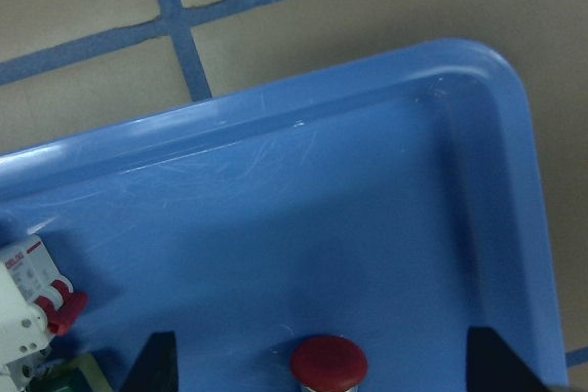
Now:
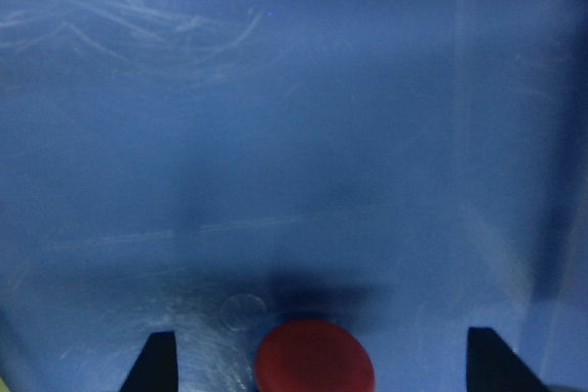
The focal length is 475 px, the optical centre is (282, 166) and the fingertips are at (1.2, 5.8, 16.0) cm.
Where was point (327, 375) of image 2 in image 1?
[331, 363]
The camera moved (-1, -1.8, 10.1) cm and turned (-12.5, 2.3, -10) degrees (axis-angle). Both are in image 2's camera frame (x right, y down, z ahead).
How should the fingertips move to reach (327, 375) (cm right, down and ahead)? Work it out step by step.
Match in image 1: (331, 363)
Lens distortion: small
Without the rotation = (331, 363) rotated by (12.5, -2.3, 10) degrees = (285, 254)
Shift in y = 254 − 375 = -121 px
Pixels from centre = 254 − 166 = 88 px
Depth = (focal length × move down − pixels from centre × move ahead) / shift = (475 × (-1.8) − 88 × 10.1) / (-121) = (-855 − 888.8) / (-121) = -1743.8 / (-121) = 14.4 cm
Right of the camera = (x − centre x) × depth / focal length = (327 − 282) × 14.4 / 475 = 1.4 cm
Down from the camera = (y − centre y) × depth / focal length = (375 − 166) × 14.4 / 475 = 6.3 cm
Offset = (right, down, depth) − fingertips = (1.4, 6.3, 14.4) − (1.2, 5.8, 16.0) = (0.2, 0.5, -1.6) cm
Between the fingers? yes
